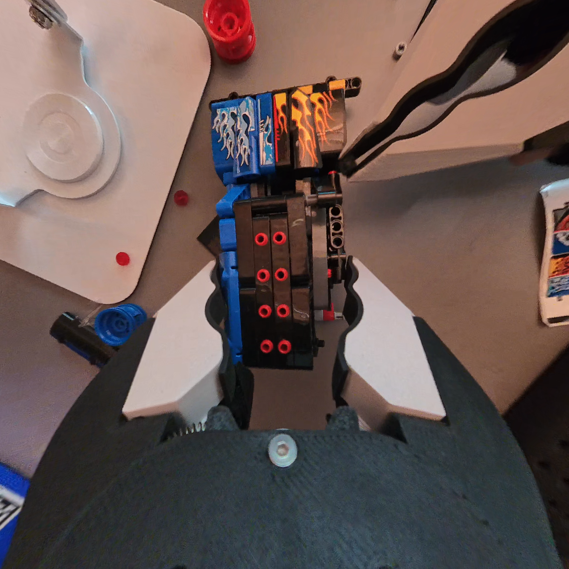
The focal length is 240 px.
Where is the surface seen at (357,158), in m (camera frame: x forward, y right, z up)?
(0.119, 0.036, 0.062)

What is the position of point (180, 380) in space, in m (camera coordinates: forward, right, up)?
(0.067, -0.029, -0.027)

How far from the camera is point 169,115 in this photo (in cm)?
18.0

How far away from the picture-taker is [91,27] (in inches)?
6.85

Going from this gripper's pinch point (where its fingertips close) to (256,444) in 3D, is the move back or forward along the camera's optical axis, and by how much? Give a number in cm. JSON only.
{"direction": "back", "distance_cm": 10.2}

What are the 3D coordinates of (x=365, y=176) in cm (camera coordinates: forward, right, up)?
(11.6, 3.9, 5.3)

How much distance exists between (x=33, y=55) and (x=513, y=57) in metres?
0.30

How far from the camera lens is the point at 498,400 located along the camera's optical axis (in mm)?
196

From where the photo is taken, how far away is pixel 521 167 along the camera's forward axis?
0.561ft

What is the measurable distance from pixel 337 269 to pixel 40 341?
0.27 metres

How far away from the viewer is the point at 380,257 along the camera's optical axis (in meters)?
0.19

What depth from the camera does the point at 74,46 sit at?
172 mm

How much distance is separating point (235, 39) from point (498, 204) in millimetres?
215

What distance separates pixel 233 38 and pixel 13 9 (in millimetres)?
172

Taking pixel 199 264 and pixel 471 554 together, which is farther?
pixel 199 264

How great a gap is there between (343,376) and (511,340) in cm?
20.1

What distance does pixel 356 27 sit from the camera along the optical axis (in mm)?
166

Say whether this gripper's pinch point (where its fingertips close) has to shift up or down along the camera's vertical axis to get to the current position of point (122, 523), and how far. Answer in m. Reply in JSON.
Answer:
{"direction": "down", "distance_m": 0.056}

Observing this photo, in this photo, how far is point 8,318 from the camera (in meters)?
0.21

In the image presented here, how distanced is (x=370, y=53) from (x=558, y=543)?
0.40 m

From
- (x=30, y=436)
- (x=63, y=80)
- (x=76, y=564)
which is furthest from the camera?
(x=30, y=436)

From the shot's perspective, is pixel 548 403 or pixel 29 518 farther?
pixel 548 403

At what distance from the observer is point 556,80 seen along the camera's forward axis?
0.07 m

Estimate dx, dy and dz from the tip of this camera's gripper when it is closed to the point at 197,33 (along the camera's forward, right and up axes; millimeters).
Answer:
(19, -62, 164)

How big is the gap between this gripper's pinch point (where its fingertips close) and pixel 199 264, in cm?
8.4

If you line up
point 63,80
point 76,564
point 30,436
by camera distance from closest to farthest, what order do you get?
point 76,564 → point 63,80 → point 30,436

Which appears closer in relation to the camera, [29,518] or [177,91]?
[29,518]
